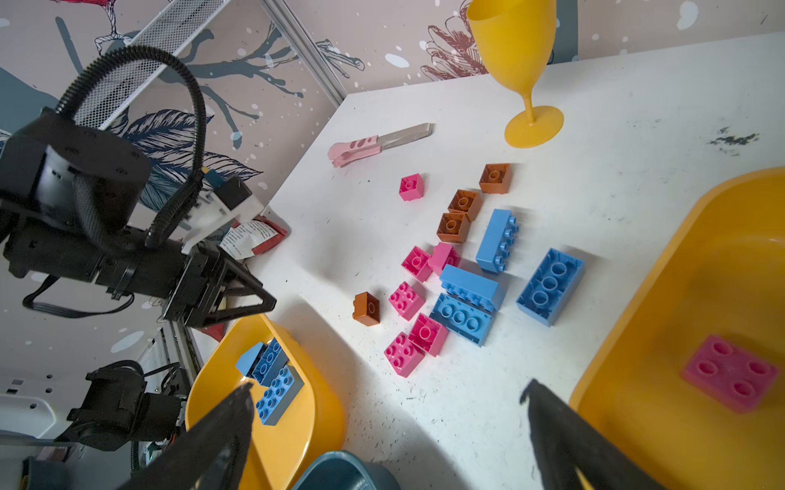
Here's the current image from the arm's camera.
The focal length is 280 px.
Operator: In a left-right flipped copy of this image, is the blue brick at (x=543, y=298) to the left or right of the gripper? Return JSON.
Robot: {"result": "left"}
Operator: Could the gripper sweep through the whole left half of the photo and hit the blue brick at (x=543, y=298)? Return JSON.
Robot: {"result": "no"}
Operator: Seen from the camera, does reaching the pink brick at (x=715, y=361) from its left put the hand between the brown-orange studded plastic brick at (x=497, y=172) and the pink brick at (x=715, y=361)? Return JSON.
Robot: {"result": "yes"}
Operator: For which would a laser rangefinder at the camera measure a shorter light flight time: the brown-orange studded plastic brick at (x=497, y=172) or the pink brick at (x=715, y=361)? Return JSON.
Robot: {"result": "the pink brick"}
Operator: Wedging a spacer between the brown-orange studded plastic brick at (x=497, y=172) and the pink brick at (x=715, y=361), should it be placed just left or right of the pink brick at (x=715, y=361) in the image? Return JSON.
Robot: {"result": "left"}
